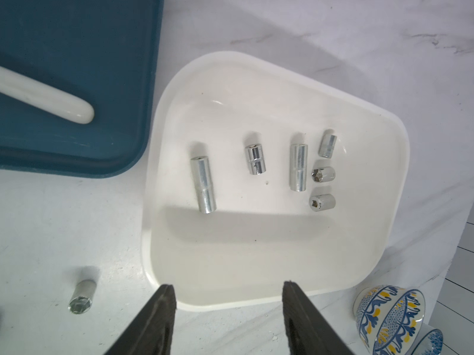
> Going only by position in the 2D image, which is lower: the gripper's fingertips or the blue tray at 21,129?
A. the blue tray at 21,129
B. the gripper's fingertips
B
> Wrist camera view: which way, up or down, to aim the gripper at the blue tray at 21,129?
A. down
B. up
B
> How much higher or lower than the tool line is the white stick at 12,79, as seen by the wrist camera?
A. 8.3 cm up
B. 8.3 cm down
A
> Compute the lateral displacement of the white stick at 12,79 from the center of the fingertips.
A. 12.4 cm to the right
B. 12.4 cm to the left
B
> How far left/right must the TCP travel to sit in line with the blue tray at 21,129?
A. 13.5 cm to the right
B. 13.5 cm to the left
B
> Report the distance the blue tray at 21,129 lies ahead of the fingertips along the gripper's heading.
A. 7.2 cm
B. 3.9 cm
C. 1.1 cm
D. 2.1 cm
A
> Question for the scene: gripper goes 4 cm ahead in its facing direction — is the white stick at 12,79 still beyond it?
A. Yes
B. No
A
